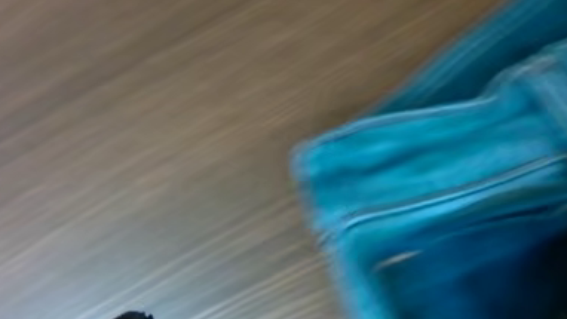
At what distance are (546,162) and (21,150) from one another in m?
0.249

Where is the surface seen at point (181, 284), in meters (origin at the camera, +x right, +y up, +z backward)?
(-0.044, -0.055, -0.220)

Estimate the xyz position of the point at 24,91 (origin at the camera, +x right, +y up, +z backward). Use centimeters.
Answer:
(-13.4, 3.6, -27.3)

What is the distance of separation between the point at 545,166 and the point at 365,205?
0.062 m

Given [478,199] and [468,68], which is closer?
[478,199]

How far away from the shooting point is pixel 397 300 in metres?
0.159

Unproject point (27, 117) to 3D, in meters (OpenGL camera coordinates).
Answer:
(-0.130, 0.021, -0.269)

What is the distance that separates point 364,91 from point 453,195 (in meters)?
0.066

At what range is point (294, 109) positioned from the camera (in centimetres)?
21.5

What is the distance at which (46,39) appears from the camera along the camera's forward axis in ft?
0.898

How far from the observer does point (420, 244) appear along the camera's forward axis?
16.1 cm

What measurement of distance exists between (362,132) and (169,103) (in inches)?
4.18

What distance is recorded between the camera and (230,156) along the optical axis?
222mm

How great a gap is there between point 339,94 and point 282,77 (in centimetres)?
2.8

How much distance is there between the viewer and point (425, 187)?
0.162 meters

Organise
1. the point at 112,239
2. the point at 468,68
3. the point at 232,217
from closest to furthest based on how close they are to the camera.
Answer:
the point at 468,68 < the point at 232,217 < the point at 112,239

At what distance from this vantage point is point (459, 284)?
154mm

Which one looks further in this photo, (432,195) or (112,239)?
(112,239)

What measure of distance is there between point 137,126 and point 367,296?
141 millimetres

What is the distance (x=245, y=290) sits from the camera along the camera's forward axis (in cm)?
20.8

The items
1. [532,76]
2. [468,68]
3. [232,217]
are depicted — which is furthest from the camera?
[232,217]

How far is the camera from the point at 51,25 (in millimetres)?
274
